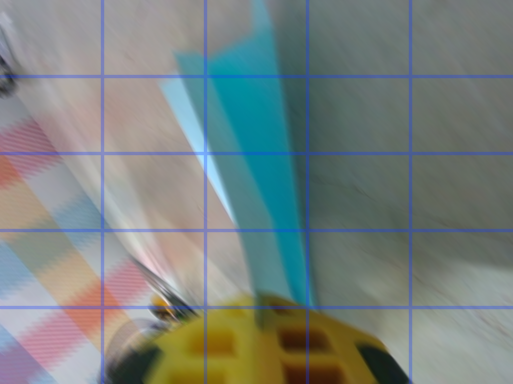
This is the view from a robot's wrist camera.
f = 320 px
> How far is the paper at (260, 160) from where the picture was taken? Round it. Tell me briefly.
About 10 cm.
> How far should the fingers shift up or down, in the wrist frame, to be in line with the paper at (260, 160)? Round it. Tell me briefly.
Approximately 4 cm up.
